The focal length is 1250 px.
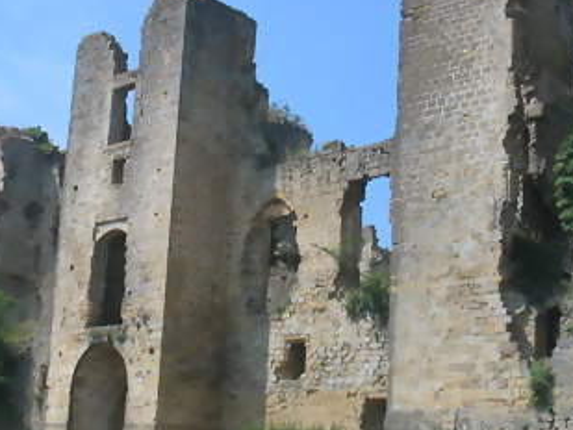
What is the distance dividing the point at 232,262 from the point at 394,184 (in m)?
5.14

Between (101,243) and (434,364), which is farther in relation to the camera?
(101,243)

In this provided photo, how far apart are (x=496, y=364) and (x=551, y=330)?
0.96 metres

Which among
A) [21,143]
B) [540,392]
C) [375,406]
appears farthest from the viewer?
[21,143]

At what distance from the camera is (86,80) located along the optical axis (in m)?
25.1

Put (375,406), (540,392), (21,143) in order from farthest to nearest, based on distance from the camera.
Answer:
(21,143), (375,406), (540,392)

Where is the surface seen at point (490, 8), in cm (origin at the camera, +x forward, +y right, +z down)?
(1820, 297, -301)

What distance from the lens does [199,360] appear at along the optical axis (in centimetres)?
2230

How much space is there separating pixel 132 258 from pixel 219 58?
413 cm

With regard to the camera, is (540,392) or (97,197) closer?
(540,392)

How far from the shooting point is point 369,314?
67.9 feet

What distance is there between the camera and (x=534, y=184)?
58.0 feet

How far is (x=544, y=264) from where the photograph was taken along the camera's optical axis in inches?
684

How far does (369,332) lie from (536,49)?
543 centimetres

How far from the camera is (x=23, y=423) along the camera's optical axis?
87.0 ft

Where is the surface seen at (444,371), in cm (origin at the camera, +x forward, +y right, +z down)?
(1746, 219, 217)

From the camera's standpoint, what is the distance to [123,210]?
75.9 feet

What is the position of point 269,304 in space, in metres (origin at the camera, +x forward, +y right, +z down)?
(22.36, -0.30, 1.60)

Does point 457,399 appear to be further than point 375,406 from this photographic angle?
No

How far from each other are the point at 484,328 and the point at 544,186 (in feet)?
7.27

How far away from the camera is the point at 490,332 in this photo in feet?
56.2

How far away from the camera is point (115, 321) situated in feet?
79.3

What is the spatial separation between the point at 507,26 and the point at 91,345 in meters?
9.90
